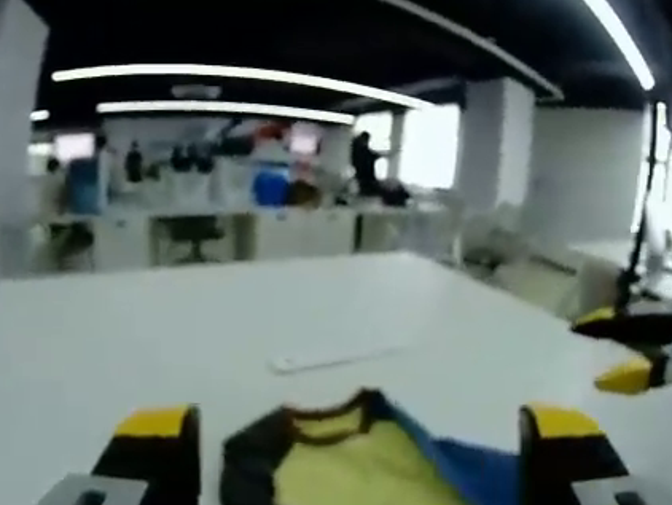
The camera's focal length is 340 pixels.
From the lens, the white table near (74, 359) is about 1.4ft away.
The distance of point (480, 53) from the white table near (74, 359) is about 15.6ft.
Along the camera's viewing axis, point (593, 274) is 6.0ft out.
